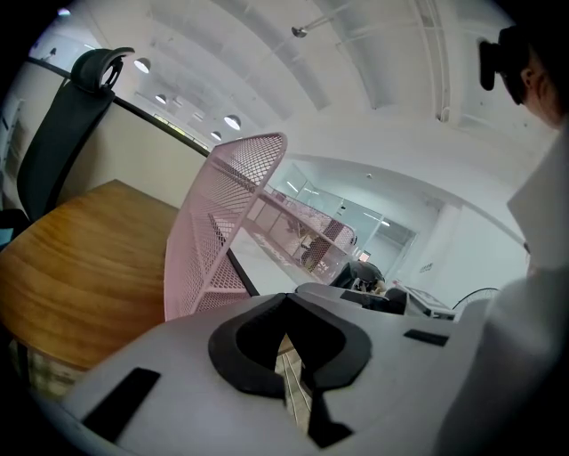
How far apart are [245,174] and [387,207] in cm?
367.2

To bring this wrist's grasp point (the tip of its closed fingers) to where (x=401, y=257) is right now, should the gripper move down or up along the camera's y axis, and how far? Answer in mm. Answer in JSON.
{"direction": "down", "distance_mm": 650}

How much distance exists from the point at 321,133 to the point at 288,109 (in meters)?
1.53

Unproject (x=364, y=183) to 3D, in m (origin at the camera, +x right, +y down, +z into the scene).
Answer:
(2.120, -1.185, 3.212)

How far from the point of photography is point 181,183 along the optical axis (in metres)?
0.49

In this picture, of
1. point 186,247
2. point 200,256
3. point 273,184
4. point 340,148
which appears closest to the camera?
point 200,256

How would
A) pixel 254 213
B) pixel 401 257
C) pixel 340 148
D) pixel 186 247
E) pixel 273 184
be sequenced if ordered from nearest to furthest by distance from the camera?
1. pixel 186 247
2. pixel 254 213
3. pixel 340 148
4. pixel 401 257
5. pixel 273 184

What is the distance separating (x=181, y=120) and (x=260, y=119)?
10.161ft

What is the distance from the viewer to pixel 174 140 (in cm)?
38.9

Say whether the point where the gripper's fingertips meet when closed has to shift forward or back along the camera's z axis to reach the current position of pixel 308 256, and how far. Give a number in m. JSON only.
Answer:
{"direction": "forward", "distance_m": 0.181}

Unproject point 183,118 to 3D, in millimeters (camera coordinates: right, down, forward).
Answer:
(-3776, -4061, 3433)

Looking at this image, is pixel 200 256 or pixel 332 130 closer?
pixel 200 256

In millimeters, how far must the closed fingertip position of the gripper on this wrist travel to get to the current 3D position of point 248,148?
137

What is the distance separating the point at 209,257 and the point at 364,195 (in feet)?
12.60

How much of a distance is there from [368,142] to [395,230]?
2252 mm

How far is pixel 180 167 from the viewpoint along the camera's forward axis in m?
0.46

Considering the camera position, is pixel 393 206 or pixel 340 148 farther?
pixel 393 206

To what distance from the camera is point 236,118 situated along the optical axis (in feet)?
8.90

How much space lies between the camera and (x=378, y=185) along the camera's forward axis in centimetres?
295.7

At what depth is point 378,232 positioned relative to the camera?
9.889 ft

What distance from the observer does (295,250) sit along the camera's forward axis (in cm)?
32.0

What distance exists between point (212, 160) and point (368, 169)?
2051 mm

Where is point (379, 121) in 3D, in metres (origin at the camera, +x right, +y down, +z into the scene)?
(1.539, -1.730, 1.587)

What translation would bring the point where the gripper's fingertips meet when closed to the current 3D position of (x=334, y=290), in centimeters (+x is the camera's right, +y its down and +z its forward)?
(4.7, 1.8, 2.6)

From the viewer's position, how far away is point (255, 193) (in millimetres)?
80

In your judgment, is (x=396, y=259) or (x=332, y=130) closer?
(x=332, y=130)

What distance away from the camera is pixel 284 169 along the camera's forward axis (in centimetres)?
350.2
